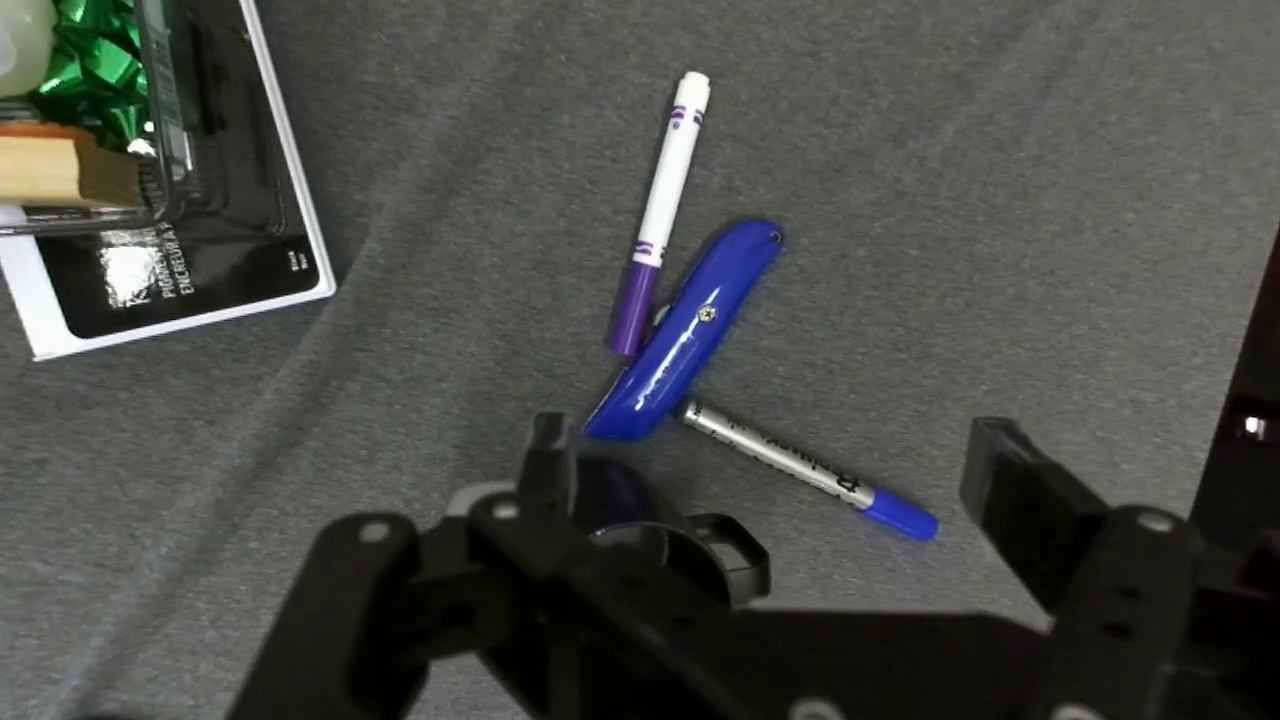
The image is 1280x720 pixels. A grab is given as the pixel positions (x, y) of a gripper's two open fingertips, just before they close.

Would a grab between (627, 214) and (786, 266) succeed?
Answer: Yes

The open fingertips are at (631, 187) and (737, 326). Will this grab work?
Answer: Yes

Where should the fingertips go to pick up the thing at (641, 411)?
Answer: [[610, 252], [766, 297]]

